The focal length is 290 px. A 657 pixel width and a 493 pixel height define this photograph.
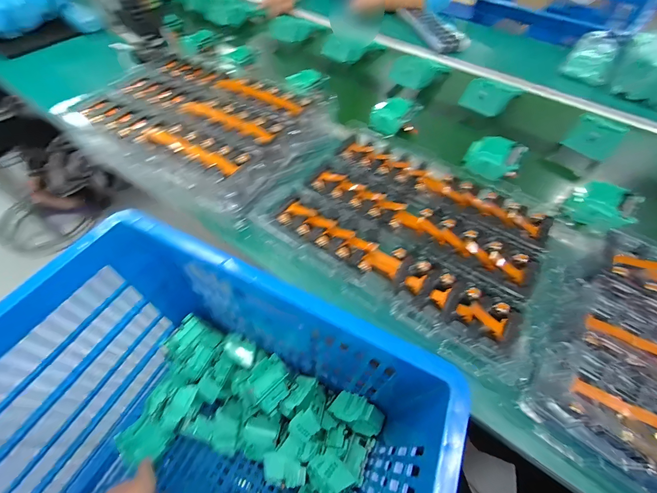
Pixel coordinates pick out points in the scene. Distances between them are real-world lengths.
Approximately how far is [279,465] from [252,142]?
537mm

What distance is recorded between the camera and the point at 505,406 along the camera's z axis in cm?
31.6

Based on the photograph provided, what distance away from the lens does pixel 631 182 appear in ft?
1.78

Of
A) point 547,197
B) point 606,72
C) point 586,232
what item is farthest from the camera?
point 606,72

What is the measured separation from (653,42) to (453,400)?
38.38 inches

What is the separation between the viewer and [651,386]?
0.948ft

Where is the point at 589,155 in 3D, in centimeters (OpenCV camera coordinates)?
(51.8, -18.1, 57.2)

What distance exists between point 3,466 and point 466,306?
1.982ft

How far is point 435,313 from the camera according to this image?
1.084ft

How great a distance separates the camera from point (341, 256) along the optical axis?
0.37 metres

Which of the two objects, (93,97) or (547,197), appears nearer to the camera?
(93,97)

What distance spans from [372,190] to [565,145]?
0.46 m

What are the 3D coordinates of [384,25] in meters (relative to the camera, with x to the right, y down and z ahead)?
(0.221, -0.872, 1.135)

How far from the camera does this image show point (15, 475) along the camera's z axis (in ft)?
1.24

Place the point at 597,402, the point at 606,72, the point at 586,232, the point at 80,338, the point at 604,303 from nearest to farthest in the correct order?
the point at 597,402 < the point at 604,303 < the point at 80,338 < the point at 586,232 < the point at 606,72

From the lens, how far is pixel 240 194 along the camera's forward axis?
40.9cm

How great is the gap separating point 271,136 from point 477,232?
33.0cm

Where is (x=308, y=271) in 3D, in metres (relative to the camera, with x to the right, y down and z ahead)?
(-0.027, 0.035, 0.399)

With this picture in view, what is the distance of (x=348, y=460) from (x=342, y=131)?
58.0 cm

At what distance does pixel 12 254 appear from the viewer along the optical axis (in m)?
1.28

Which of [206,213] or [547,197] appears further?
[547,197]

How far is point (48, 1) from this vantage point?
0.81 meters

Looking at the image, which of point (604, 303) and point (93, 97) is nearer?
point (604, 303)
